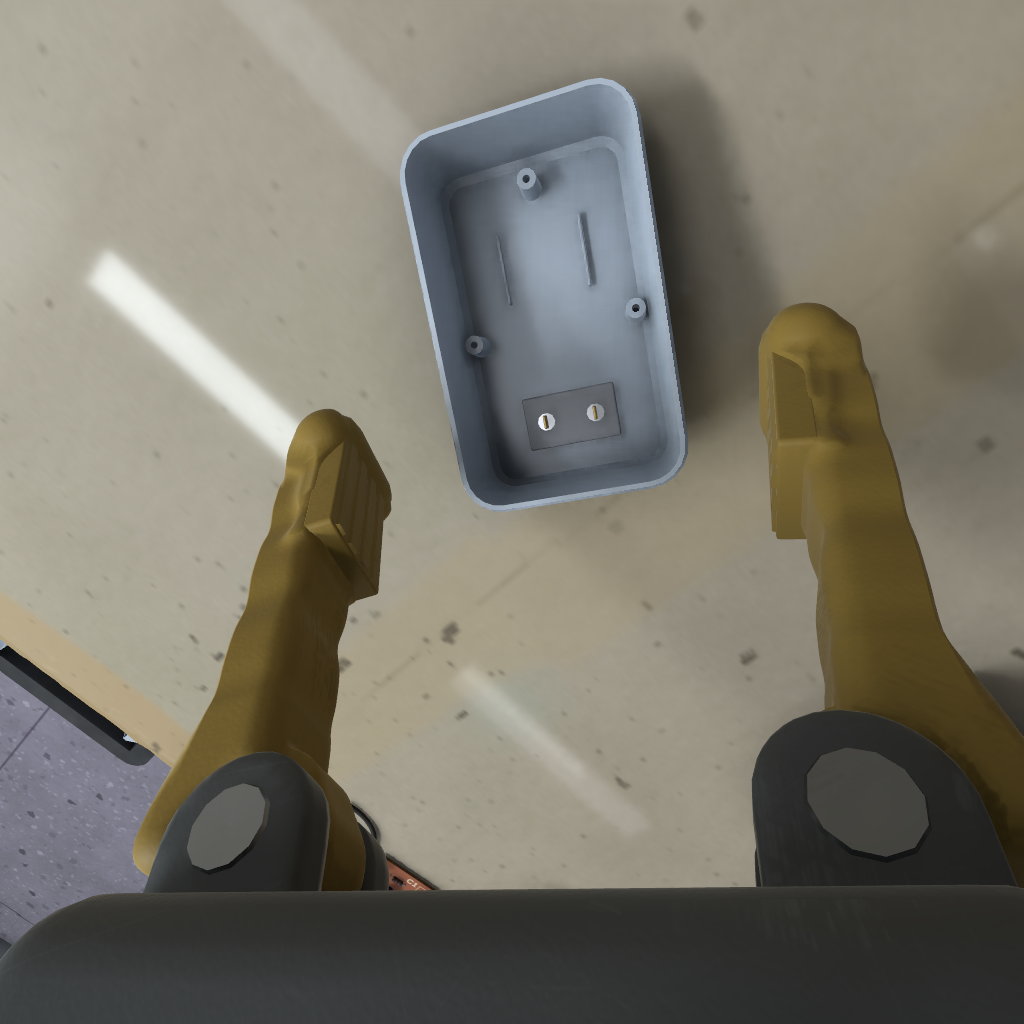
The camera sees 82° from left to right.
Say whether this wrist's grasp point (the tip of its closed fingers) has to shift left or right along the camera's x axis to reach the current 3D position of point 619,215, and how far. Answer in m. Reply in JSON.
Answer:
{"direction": "right", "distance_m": 0.021}

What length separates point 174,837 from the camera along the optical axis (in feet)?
0.217

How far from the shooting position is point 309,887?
2.42 inches

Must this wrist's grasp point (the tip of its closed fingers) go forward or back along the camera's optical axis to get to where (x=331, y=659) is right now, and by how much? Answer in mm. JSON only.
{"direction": "back", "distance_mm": 32}

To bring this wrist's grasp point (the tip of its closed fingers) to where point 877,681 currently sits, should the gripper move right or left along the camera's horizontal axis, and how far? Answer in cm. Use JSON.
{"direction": "right", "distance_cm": 2.8}

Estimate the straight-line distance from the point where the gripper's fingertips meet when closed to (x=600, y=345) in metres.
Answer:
0.053

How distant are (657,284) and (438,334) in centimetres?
5.8

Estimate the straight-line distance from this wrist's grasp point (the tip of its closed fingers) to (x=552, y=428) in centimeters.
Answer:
4.7

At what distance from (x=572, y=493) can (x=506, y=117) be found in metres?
0.096

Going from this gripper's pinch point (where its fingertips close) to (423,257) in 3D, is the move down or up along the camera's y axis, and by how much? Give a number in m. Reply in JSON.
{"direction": "up", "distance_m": 0.046}

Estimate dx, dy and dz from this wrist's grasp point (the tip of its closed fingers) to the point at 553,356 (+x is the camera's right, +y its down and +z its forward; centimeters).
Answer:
(0.3, -2.6, 4.5)

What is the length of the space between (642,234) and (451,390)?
2.55 inches

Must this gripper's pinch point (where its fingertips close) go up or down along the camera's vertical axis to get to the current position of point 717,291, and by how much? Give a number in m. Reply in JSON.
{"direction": "up", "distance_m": 0.045}

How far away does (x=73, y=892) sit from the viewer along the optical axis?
5.686ft

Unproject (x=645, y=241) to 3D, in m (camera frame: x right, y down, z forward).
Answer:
(0.034, -0.070, 0.152)

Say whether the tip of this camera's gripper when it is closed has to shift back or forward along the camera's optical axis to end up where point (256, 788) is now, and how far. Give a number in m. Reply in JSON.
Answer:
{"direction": "back", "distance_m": 0.066}

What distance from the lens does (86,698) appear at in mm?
292

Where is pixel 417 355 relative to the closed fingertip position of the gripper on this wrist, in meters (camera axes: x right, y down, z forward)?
(-0.041, -0.032, 0.065)

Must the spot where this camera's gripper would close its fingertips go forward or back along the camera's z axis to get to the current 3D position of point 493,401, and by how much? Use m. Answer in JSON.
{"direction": "forward", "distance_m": 0.051}

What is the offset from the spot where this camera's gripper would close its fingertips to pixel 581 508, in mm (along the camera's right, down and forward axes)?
(16, 20, 78)
